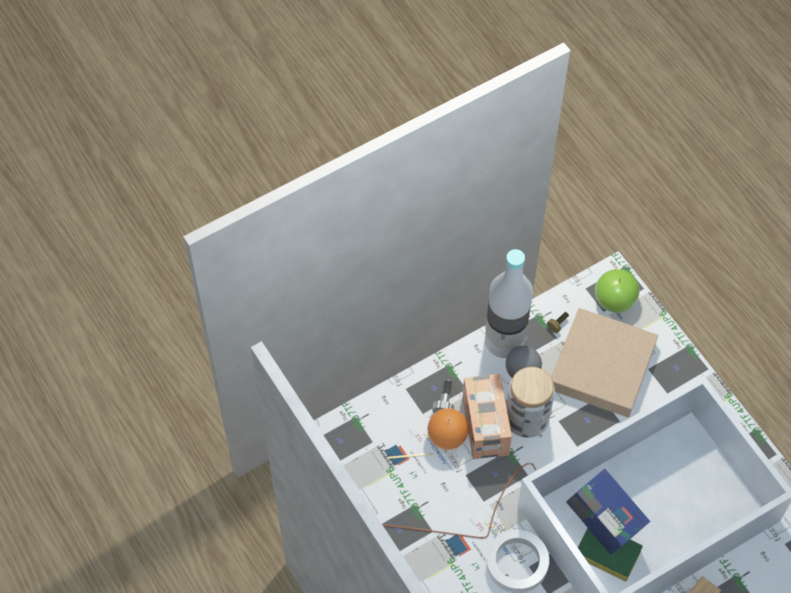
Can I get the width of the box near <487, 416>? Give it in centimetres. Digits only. 7
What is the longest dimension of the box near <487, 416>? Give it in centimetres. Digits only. 14
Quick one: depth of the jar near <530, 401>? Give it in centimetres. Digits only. 282
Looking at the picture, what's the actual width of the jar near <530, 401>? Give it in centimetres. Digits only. 8
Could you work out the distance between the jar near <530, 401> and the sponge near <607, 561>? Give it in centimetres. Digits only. 30
